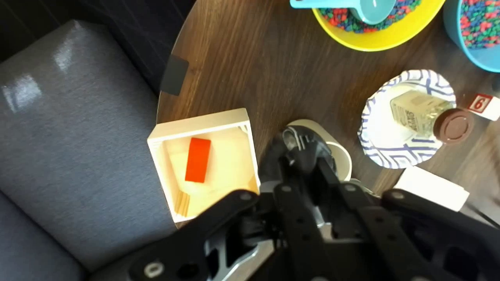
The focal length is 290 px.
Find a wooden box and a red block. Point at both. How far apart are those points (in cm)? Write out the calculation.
Wooden box: pixel (200, 123), depth ≈ 38.9 cm
Red block: pixel (197, 160), depth ≈ 41.7 cm
Offset in the image plane ≈ 5.3 cm
Depth offset = 41.7 − 38.9 = 2.8 cm
Straight-line distance = √(offset in the image plane² + depth offset²) = √(5.3² + 2.8²) = 6.0 cm
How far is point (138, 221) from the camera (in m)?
1.10
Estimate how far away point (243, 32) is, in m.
0.38
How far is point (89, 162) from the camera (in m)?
0.99
